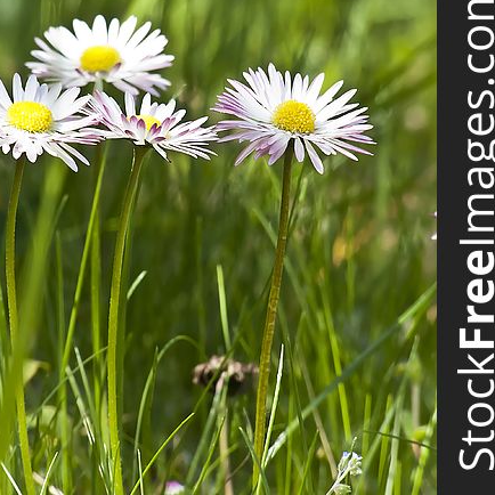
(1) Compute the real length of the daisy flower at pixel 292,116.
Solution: Approximately 2.5 cm.
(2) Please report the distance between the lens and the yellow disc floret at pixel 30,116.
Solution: Approximately 26.5 cm.
